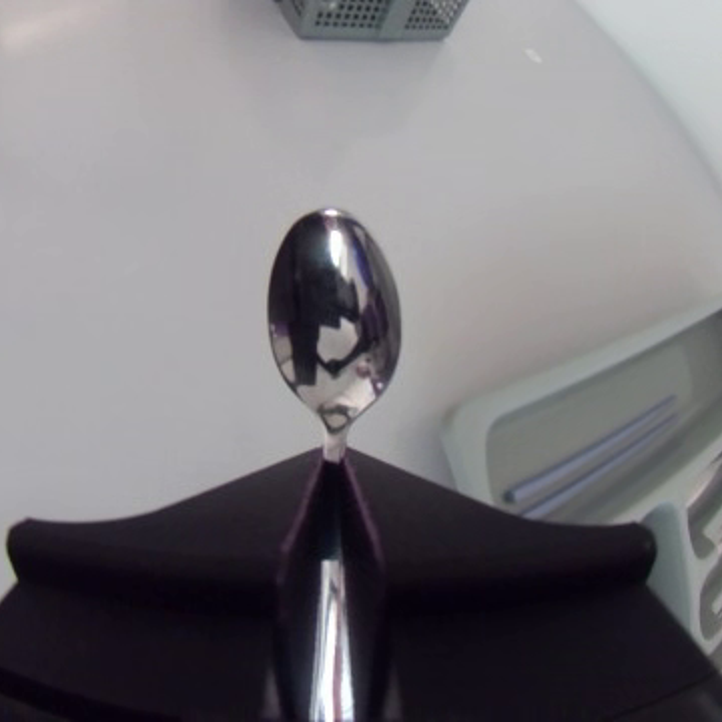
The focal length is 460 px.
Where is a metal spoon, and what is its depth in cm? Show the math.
Location: (331, 289)
Edge pixels: (269, 334), (400, 334)
Size in the image = 400 − 269 = 131 px
Actual size ≈ 2.6 cm
Distance from the camera = focal length × actual size ÷ size in the image = 460 × 2.6 ÷ 131 = 9.1 cm
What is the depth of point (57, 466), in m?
0.165
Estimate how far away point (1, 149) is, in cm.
20.2
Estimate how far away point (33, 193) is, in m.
0.200
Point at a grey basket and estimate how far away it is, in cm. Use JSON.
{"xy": [323, 19], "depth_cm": 27.5}
